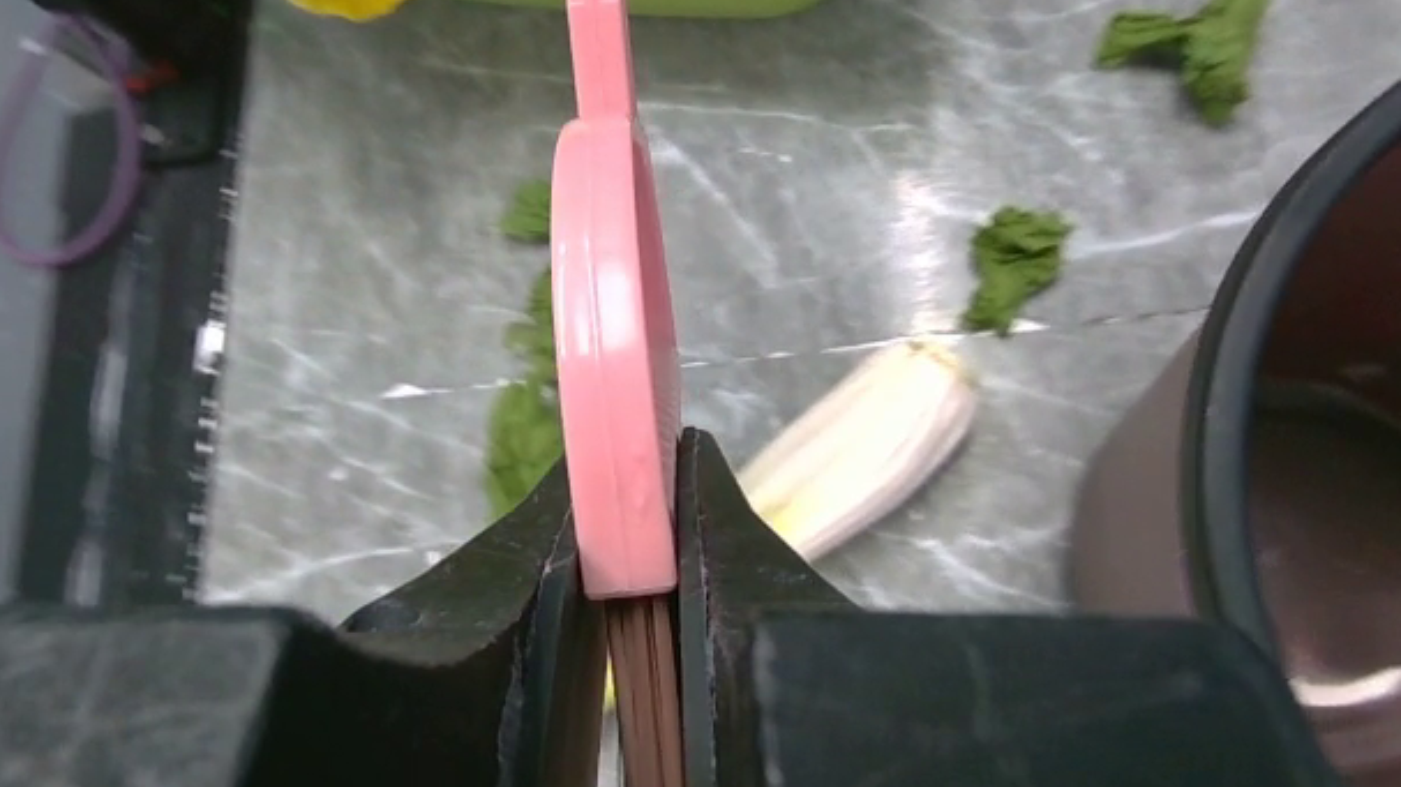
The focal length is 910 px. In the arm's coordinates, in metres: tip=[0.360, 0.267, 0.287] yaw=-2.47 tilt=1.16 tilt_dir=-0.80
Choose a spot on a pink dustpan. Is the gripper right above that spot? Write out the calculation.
Pink dustpan: pixel (612, 301)
Where the gripper would land: (647, 453)
Gap right in the picture: about 0.009 m (measured in the arm's xy plane; from this camera angle, the point appears left of the landing spot)
Gap up in the picture: about 0.010 m
Picture right, in the arm's axes = (cos(yaw), sin(yaw)) = (cos(-2.47), sin(-2.47)) = (-0.783, -0.622)
Picture up, in the arm's axes = (-sin(yaw), cos(yaw)) = (0.622, -0.783)
Move = gap right * picture right + gap up * picture up = 0.009 * (-0.783, -0.622) + 0.010 * (0.622, -0.783) = (-0.001, -0.013) m
Goal = tip + move = (0.360, 0.267) + (-0.001, -0.013) = (0.359, 0.254) m
Length of the move = sqrt((-0.001)^2 + (-0.013)^2) = 0.013 m
Lined up (within 0.02 m)? 0.013 < 0.02, so yes
